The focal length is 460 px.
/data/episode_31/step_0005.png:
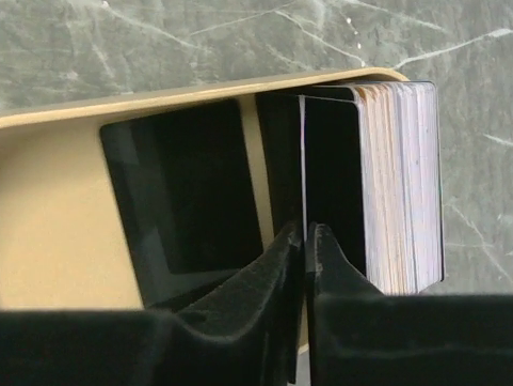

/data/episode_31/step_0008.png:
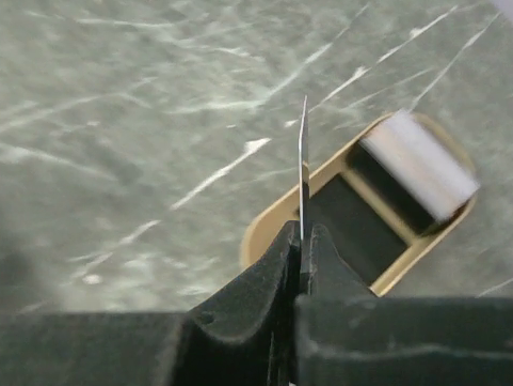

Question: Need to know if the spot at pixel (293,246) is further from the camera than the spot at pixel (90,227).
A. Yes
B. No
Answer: B

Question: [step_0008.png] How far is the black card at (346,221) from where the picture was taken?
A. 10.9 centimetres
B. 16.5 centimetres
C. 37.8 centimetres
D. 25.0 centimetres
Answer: C

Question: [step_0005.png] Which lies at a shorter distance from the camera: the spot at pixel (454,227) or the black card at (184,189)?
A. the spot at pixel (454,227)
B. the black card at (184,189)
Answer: B

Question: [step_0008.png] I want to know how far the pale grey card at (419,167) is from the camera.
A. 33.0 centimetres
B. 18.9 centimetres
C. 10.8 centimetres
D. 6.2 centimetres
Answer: A

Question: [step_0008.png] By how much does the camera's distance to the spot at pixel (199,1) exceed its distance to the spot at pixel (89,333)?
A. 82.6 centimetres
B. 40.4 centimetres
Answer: B

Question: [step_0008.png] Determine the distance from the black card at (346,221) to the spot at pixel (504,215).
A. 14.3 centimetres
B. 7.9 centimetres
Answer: A

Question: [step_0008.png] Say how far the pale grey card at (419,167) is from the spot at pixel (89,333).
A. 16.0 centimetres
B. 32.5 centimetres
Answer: B

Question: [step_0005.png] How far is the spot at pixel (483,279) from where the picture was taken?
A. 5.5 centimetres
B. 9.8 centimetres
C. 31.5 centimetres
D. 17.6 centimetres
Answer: C

